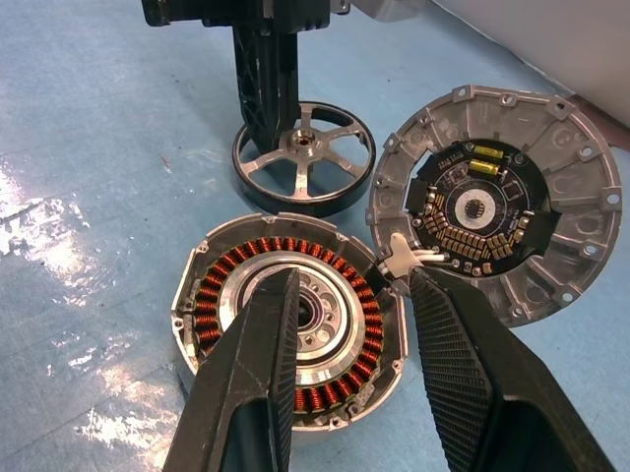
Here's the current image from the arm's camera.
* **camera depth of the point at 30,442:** 131 millimeters
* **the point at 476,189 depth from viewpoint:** 156 millimeters
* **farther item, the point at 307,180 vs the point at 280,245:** The point at 307,180
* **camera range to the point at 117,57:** 282 millimeters
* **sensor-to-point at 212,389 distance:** 61 millimeters
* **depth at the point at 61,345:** 152 millimeters
